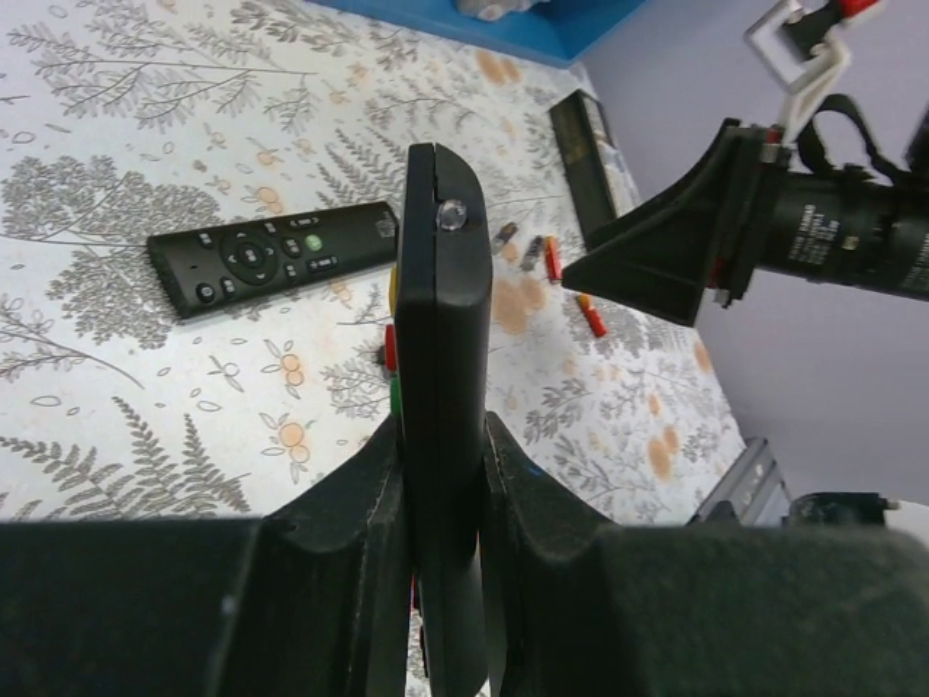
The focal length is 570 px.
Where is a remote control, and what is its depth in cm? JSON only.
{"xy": [214, 267], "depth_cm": 25.6}
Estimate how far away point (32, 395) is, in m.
0.204
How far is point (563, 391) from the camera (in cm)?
45.0
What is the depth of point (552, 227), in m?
0.525
